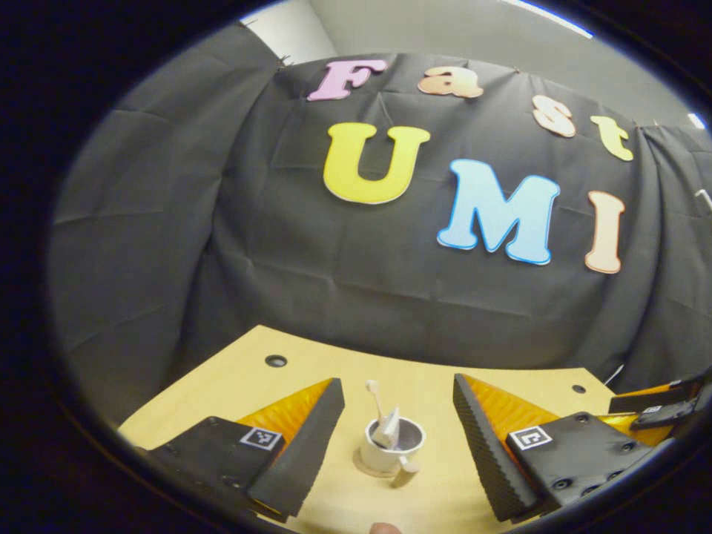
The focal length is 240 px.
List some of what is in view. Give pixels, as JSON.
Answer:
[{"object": "white cup", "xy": [391, 446]}]

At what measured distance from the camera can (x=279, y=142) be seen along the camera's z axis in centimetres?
89.7

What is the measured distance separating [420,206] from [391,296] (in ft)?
1.22

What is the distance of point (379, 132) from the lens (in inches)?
32.02

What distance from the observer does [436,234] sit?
2.508ft

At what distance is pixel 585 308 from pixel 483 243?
537 millimetres

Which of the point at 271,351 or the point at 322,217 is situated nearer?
the point at 271,351

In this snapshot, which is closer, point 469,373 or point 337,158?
point 469,373

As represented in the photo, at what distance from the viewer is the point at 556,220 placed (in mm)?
609

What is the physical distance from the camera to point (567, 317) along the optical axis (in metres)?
0.61

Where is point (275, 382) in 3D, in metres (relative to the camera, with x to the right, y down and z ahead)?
(-0.216, 0.320, 0.509)

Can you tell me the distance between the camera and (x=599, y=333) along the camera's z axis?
54.6 centimetres

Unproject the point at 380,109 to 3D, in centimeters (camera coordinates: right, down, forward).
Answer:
(6.5, -76.5, 80.3)

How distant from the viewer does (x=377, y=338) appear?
0.83m

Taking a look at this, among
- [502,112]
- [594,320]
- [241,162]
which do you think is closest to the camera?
[594,320]

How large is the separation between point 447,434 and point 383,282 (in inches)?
22.88

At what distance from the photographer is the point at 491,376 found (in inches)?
23.90

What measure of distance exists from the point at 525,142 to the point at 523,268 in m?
0.57
